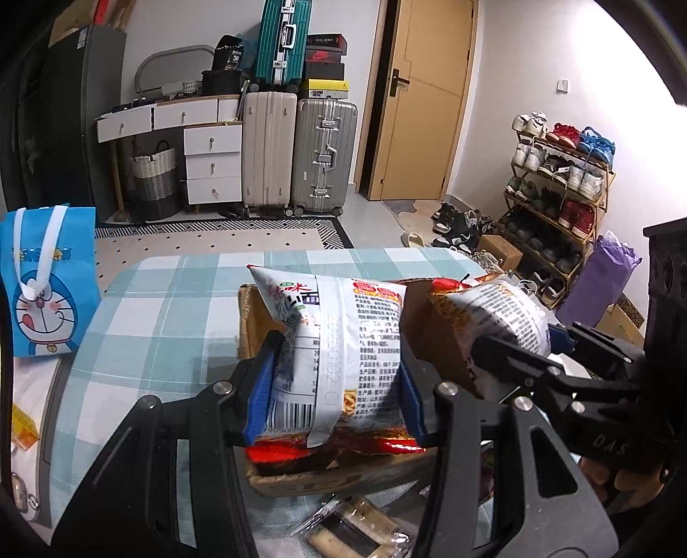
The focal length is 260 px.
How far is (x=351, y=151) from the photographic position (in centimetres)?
177.1

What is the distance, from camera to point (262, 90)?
4.798 ft

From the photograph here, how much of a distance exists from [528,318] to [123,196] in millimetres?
2586

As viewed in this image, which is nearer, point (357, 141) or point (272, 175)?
point (272, 175)

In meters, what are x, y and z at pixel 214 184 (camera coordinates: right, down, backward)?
(-0.881, -0.620, -1.707)

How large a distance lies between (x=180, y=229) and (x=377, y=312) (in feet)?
6.360

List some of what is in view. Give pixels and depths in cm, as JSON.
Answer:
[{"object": "noodle packet", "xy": [344, 343], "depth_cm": 9.4}, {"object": "worktop", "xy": [172, 300], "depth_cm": 39.0}]

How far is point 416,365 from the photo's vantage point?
93 millimetres

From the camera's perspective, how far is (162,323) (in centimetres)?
34.6

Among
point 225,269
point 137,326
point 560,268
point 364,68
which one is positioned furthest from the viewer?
point 364,68

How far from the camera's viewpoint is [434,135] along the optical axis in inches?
87.51

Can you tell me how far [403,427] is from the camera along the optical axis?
0.096 metres

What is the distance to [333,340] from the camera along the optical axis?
0.308 ft

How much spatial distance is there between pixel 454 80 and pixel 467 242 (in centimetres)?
166.0

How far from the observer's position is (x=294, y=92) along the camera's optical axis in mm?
1505

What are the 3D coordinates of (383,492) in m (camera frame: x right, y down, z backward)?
(0.050, 0.235, -0.201)

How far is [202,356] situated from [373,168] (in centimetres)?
226.9

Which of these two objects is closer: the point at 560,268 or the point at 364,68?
the point at 560,268
